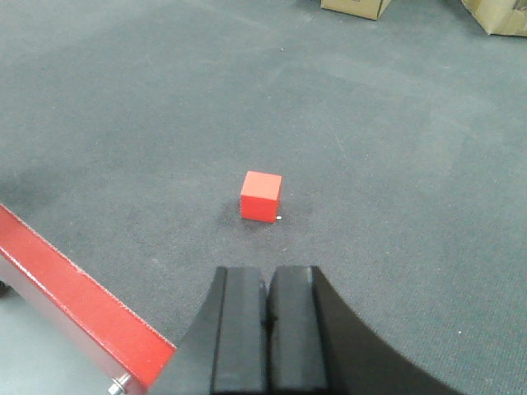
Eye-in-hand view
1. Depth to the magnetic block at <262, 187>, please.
Depth: 38.7 cm.
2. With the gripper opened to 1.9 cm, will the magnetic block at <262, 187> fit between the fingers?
No
